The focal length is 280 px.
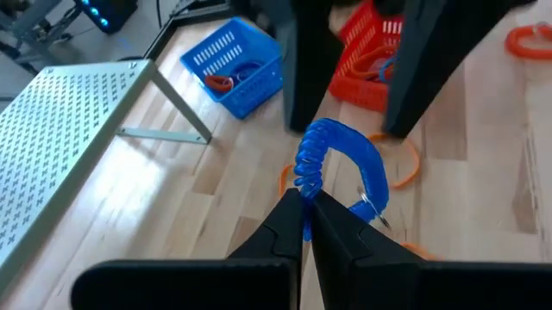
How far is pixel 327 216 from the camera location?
8.0 centimetres

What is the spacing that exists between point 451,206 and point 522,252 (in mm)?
56

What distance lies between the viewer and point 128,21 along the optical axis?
3.136 m

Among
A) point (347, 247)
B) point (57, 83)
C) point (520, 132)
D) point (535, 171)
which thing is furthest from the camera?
point (57, 83)

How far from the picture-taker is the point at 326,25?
15.5cm

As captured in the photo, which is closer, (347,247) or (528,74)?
(347,247)

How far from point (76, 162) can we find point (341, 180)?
9.85 inches

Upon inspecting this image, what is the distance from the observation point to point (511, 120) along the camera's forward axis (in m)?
0.267

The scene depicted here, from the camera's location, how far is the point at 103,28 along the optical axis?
306.3 cm

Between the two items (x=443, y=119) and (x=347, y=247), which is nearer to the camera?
(x=347, y=247)

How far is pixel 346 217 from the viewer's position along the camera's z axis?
3.13 inches

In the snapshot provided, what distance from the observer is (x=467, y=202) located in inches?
9.56

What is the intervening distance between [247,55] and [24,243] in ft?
1.242

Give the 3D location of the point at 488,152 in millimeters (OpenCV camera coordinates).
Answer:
(197, -4, 259)

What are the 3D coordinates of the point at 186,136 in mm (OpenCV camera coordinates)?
(-136, -31, 416)

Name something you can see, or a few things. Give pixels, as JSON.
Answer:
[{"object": "blue coiled band", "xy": [339, 165]}]

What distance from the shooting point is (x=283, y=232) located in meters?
0.071

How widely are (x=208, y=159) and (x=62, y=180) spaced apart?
170 millimetres
